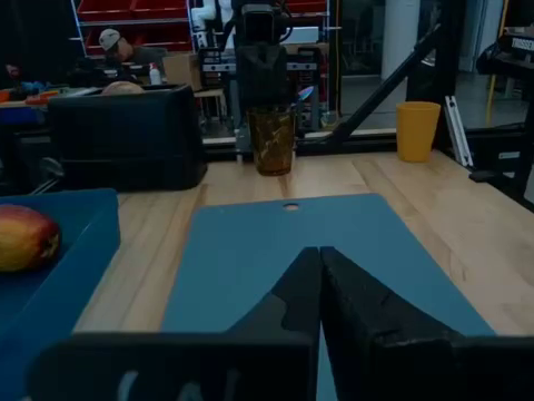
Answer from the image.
Query: The apple at (11, 234), left of the hand or right of it?
Result: left
Query: how far ahead of the gripper tips is the apple at (11, 234) along its axis
Report lengths in mm.
Result: 252 mm
